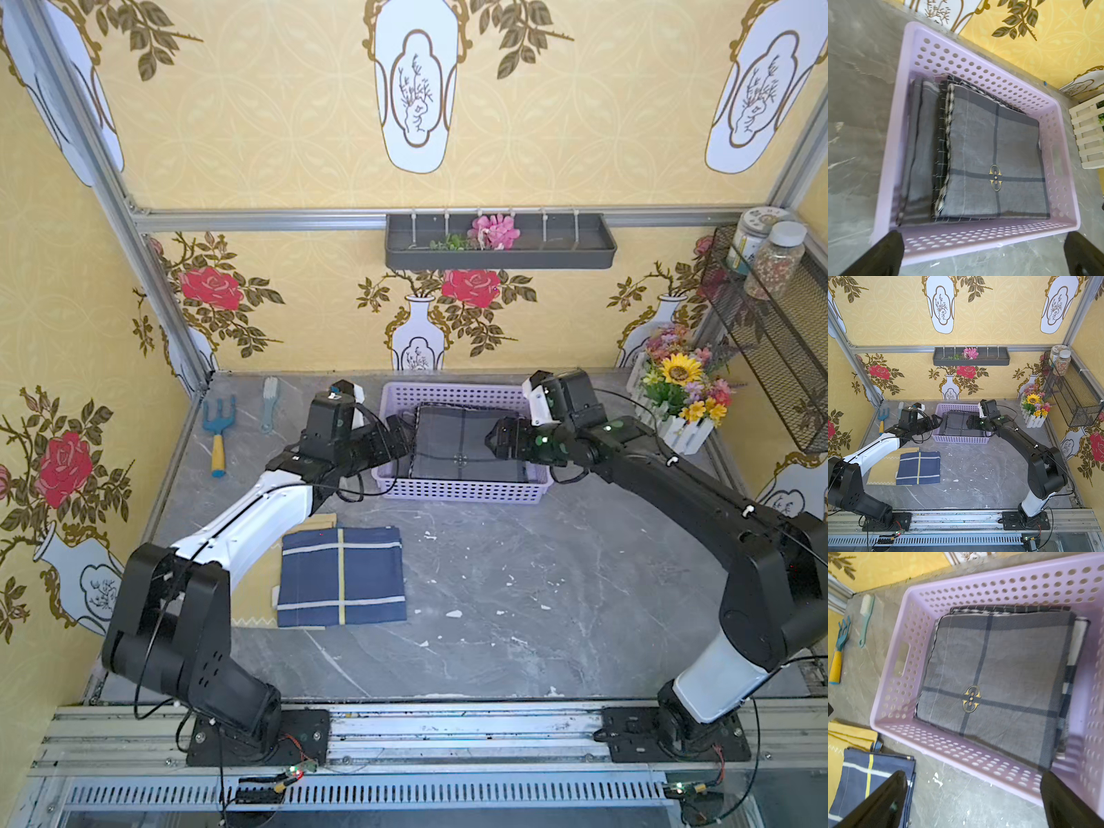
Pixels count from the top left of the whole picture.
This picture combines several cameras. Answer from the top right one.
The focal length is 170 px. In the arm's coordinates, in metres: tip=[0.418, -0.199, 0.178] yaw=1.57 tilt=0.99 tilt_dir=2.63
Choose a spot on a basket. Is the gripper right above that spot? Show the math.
Basket: at (973, 241)
Going straight down, the gripper lands at: (907, 224)
Gap right in the image ≈ 0.062 m
Gap up in the image ≈ -0.017 m
Image right, in the arm's axes = (cos(yaw), sin(yaw)) = (cos(1.57), sin(1.57)) = (0.001, 1.000)
Image up, in the arm's axes = (-sin(yaw), cos(yaw)) = (-1.000, 0.001)
Move = gap right · image right + gap up · image up = 0.062 · (0.001, 1.000) + (-0.017) · (-1.000, 0.001) = (0.017, 0.062) m
Goal = tip + move = (0.418, -0.199) + (0.017, 0.062) = (0.435, -0.137) m
Length of the move = √(0.017² + 0.062²) = 0.064 m
Lined up (within 0.02 m)? 0.064 ≥ 0.02, so no
